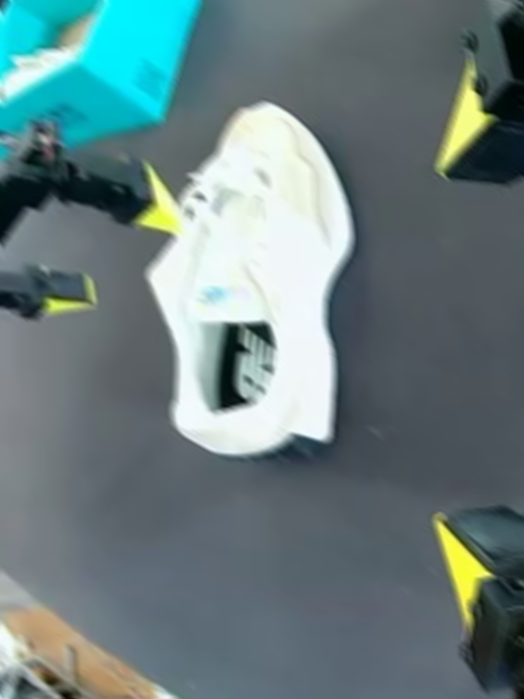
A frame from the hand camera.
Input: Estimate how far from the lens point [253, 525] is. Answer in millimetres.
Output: ~377 millimetres.
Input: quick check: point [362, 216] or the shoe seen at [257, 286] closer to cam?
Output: The shoe seen at [257, 286].
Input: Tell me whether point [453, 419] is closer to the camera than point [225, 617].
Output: Yes.
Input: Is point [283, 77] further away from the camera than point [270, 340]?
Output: Yes.
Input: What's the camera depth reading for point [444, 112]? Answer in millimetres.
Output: ~327 millimetres.
